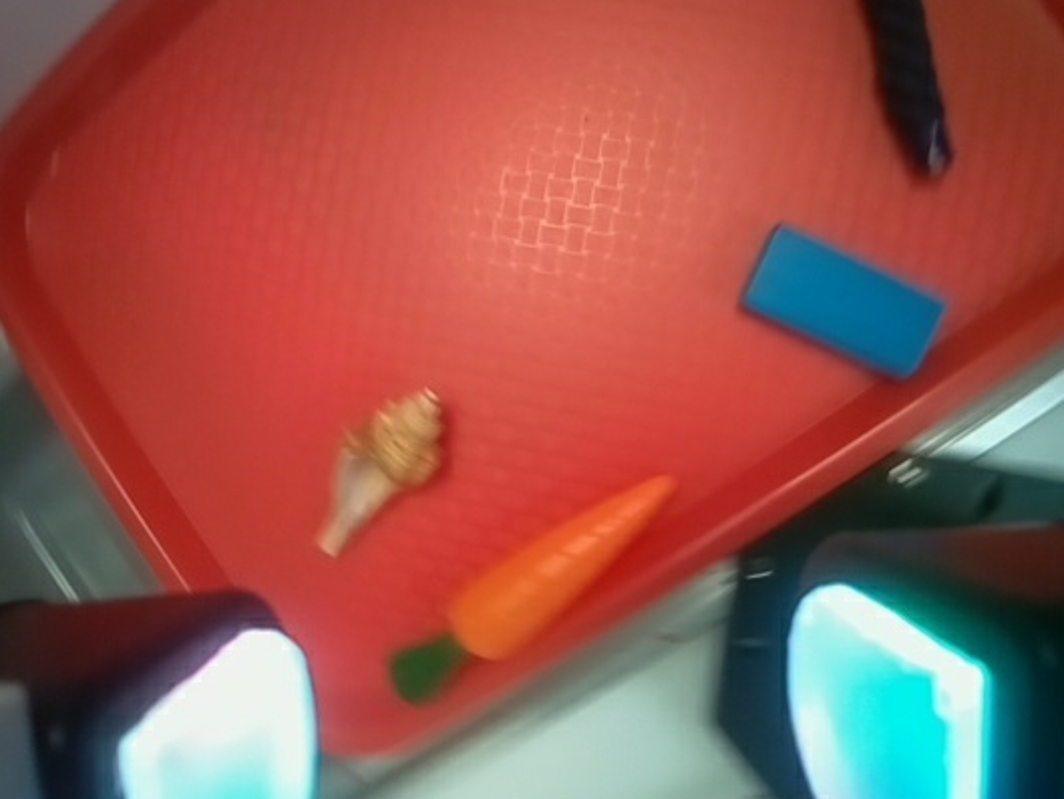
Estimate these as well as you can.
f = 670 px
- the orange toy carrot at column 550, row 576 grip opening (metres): 0.027
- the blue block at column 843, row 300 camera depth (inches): 8.8
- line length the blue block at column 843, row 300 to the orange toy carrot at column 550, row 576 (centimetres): 13.7
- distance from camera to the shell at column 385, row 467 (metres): 0.231
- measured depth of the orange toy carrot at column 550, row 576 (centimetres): 22.6
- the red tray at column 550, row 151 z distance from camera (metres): 0.238
